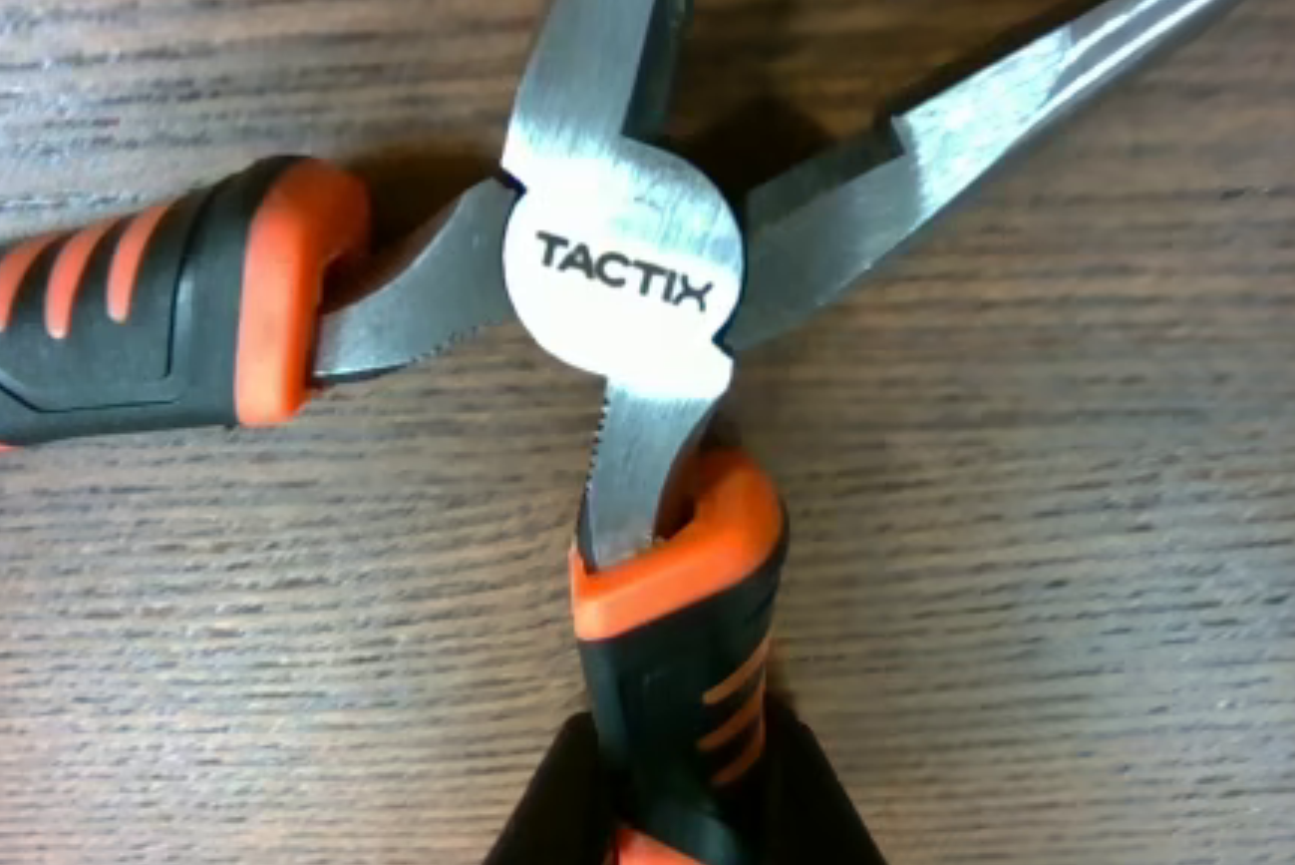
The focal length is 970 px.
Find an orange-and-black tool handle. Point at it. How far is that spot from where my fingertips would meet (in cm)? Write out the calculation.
Where the fingertips would meet: at (682, 763), depth ~ 9.5 cm
Orange-and-black tool handle: at (677, 609), depth ~ 6.9 cm
Forward = object depth - fingertip depth = 6.9 - 9.5 = -2.6 cm
Right of the fingertips ~ 0.0 cm
Down from the fingertips ~ -2.0 cm
Straight-line distance = sqrt(forward**2 + right**2 + down**2) = sqrt((-2.6)**2 + 0.0**2 + (-2.0)**2) = 3.3 cm
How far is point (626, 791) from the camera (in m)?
0.076
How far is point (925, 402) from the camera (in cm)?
8.2
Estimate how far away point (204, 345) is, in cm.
6.4
